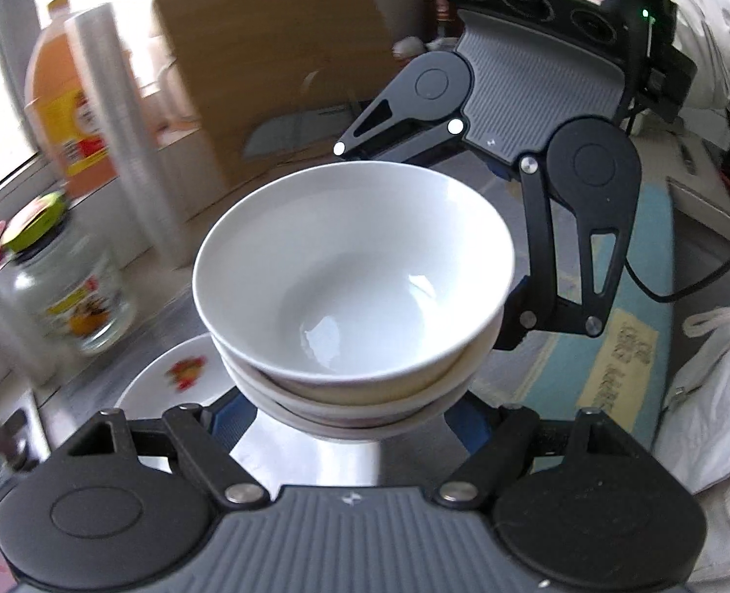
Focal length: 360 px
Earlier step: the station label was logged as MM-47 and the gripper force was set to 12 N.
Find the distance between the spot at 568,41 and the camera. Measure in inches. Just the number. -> 3.9
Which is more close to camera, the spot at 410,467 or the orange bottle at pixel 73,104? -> spot at 410,467
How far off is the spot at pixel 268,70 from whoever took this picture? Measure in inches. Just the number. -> 14.3
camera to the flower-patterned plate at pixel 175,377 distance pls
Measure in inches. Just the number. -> 8.8
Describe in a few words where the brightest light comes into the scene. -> From the upper left
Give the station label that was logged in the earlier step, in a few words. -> Station label MM-47
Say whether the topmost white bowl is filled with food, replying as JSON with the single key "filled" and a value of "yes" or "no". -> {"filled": "no"}
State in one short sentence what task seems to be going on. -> A gripper is handling a stack of white bowls over a plate.
